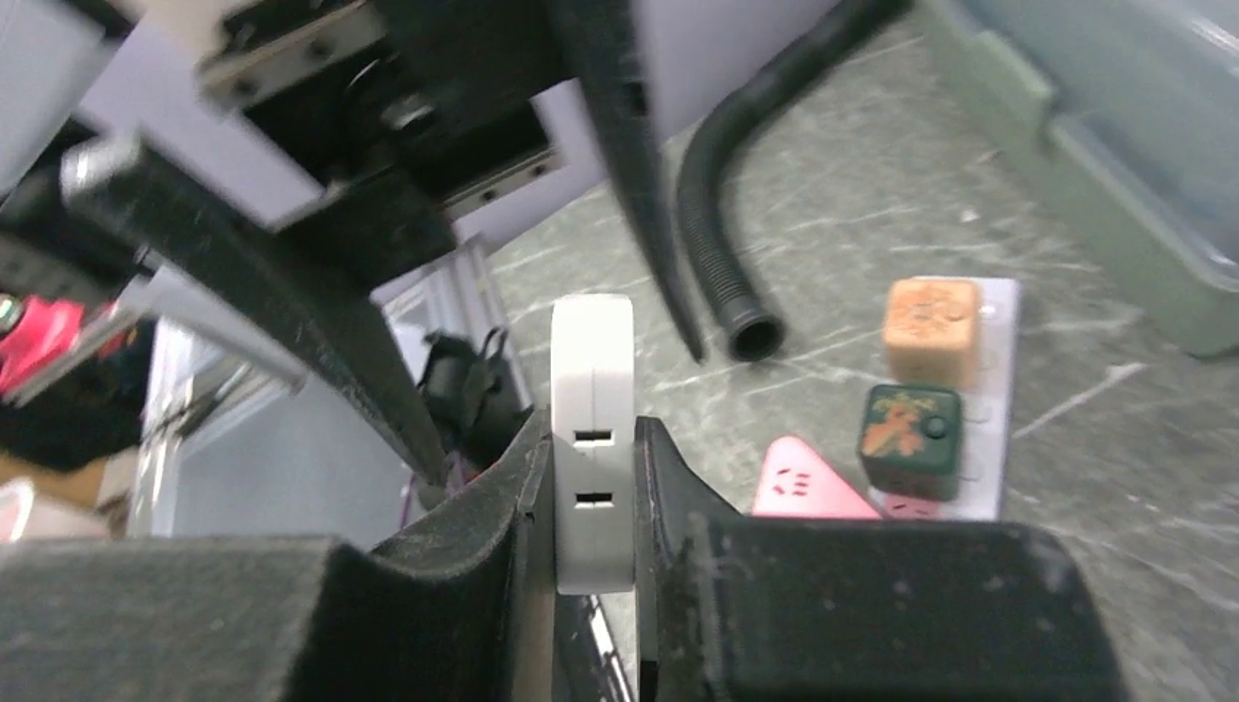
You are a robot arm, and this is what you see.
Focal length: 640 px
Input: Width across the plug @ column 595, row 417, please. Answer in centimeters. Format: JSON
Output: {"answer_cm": 1.5}
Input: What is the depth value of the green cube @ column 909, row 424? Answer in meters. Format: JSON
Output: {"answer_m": 0.394}
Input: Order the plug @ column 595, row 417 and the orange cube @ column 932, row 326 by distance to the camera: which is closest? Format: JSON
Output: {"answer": "plug"}
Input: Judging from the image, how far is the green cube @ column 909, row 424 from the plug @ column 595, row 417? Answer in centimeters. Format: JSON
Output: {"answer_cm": 32.6}
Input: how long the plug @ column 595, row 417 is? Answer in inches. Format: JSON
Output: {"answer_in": 2.3}
